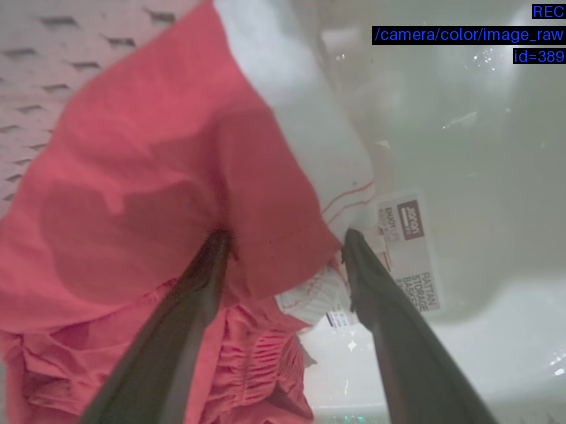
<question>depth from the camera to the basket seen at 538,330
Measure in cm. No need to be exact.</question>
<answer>roughly 13 centimetres</answer>
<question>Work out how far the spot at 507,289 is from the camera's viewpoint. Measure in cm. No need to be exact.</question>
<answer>roughly 12 centimetres</answer>
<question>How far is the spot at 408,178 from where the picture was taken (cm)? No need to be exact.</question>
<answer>roughly 11 centimetres</answer>
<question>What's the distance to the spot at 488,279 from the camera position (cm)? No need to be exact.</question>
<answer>roughly 12 centimetres</answer>
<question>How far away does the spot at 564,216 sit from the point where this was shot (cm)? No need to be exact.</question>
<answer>roughly 11 centimetres</answer>
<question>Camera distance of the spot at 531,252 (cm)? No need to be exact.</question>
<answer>roughly 11 centimetres</answer>
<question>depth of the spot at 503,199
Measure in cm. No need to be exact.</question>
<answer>roughly 11 centimetres</answer>
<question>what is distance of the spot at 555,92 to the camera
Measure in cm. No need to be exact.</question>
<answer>roughly 10 centimetres</answer>
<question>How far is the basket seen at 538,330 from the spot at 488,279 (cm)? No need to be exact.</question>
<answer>roughly 4 centimetres</answer>
